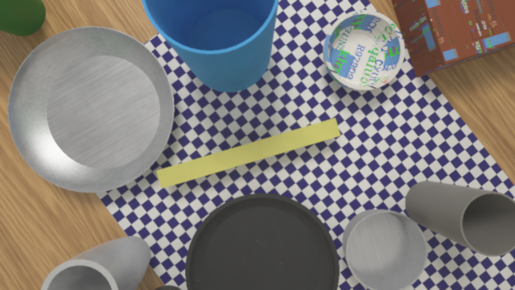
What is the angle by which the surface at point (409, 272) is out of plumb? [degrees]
10
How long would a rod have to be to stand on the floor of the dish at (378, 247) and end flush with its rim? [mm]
21
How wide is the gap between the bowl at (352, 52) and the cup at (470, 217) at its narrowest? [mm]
116
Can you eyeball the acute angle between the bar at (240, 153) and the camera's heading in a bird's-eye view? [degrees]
71
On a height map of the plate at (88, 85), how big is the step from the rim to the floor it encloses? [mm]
21
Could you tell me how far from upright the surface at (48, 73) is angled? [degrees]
55
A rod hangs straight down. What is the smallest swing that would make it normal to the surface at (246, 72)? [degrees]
90
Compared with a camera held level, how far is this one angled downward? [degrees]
89
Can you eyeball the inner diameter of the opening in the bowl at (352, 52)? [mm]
76
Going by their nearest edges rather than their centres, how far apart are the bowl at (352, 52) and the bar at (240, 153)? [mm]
34
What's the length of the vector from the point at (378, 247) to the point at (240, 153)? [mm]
188
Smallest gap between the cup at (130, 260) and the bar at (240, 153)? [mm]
61
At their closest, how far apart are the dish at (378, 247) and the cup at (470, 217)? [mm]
6
